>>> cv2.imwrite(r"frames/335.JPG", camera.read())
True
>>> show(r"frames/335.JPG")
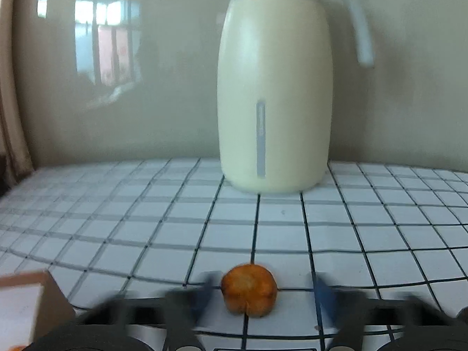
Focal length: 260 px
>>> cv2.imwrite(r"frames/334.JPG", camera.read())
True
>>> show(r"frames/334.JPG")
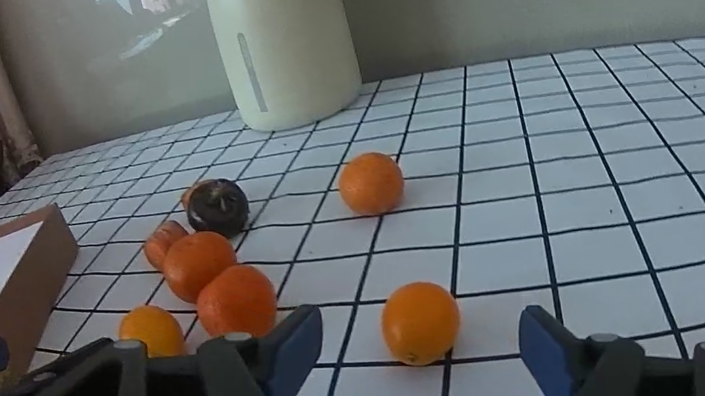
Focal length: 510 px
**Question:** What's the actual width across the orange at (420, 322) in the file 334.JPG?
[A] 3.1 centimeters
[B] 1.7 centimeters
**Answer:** [A]

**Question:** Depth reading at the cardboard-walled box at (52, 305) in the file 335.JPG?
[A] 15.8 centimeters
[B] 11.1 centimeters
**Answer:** [B]

